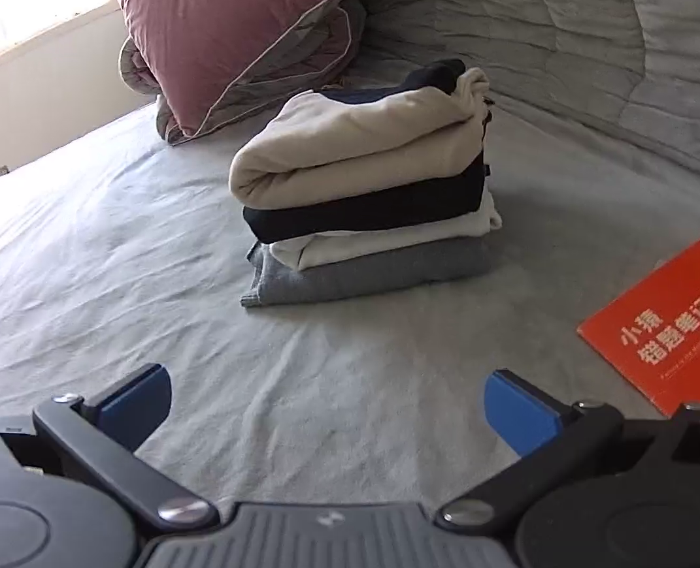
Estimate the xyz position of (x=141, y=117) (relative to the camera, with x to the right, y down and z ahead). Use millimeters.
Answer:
(-612, -485, 1278)

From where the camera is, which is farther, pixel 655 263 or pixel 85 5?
pixel 85 5

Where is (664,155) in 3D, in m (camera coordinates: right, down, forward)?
(0.308, -0.119, 0.389)

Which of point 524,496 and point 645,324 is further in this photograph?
point 645,324

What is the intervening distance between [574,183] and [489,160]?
101 mm

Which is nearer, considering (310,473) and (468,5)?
(310,473)

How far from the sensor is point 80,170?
98.5 centimetres

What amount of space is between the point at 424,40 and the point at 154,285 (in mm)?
604

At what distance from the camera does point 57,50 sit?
6.188 ft

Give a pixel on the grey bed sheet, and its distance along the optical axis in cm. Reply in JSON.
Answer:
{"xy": [61, 278], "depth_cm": 55.2}

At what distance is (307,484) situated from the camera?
26.2cm

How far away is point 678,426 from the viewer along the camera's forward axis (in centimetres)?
7.6

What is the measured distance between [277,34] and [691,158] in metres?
0.55

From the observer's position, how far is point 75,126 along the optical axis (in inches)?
82.18

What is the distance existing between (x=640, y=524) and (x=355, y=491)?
0.22m

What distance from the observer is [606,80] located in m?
0.44

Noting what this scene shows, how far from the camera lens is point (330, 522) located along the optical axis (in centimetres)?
6.0

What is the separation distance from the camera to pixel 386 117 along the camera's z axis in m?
0.30
